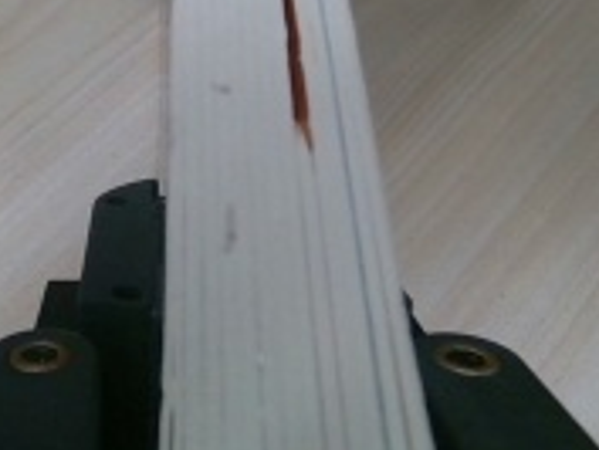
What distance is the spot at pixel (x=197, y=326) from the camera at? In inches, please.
approx. 2.9 in
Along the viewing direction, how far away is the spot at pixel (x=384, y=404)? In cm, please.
approx. 7.1 cm
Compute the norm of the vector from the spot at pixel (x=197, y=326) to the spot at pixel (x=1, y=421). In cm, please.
approx. 2.1 cm
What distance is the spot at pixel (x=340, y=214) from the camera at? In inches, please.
approx. 3.3 in
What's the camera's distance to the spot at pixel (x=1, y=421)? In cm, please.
approx. 6.3 cm
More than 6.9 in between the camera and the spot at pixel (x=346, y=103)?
no
